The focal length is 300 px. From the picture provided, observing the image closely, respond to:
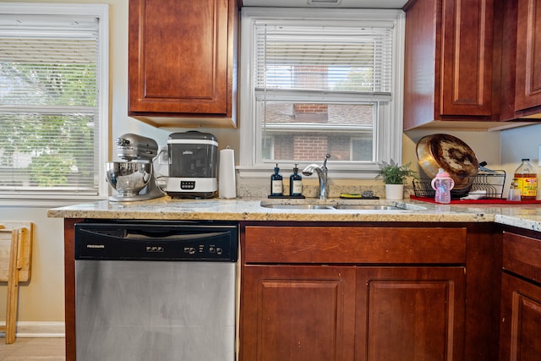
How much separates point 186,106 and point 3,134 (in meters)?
1.41

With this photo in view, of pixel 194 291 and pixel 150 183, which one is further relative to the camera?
pixel 150 183

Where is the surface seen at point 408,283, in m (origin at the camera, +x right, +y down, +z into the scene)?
(0.58, 0.43, 1.25)

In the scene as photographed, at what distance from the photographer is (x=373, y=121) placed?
2025mm

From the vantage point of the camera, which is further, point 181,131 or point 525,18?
point 181,131

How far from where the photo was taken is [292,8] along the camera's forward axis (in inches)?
76.2

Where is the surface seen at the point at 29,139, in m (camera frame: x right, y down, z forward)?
(-1.63, -0.28, 2.03)

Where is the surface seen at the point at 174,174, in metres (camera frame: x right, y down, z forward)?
(-0.56, -0.03, 1.74)

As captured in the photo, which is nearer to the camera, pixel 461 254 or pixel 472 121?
pixel 461 254

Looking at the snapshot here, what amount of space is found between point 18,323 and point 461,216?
2.67 metres

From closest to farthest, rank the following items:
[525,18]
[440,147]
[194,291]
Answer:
[194,291] < [525,18] < [440,147]

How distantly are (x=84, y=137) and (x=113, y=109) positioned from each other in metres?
0.29

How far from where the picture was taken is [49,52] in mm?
1998

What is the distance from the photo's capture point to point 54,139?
2.03 m

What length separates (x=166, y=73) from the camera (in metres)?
1.58

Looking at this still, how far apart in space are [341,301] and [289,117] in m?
1.21

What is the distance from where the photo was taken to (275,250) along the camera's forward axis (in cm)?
125

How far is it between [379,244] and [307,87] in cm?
118

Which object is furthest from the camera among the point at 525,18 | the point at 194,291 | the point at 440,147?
the point at 440,147

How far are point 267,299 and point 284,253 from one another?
0.21m

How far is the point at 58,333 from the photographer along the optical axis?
197 centimetres

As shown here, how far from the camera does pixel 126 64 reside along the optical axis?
6.48 feet

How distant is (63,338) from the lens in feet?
6.41
